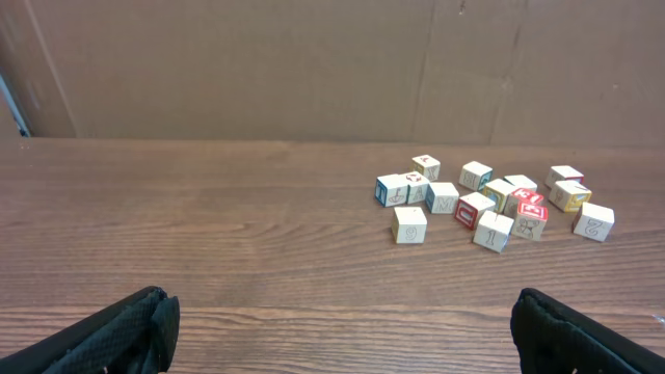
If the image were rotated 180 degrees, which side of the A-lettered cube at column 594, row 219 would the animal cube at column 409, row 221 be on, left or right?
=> right
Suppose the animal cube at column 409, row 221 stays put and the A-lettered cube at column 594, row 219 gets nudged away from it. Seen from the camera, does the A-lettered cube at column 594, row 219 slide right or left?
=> right
